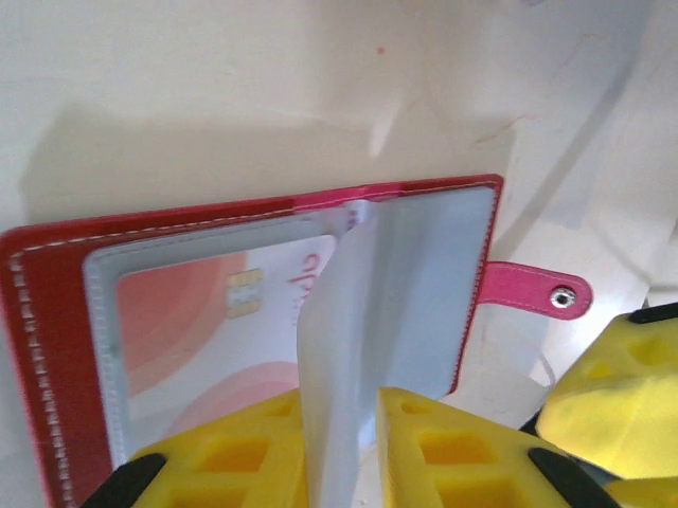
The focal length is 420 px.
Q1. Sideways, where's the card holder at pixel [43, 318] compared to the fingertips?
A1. Left 5.3 centimetres.

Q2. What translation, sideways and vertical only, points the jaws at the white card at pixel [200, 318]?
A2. Left 3.2 centimetres / up 2.0 centimetres.

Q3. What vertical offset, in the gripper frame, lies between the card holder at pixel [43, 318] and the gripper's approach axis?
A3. Up 3.1 centimetres.

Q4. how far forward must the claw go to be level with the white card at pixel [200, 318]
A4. About 0.6 centimetres.

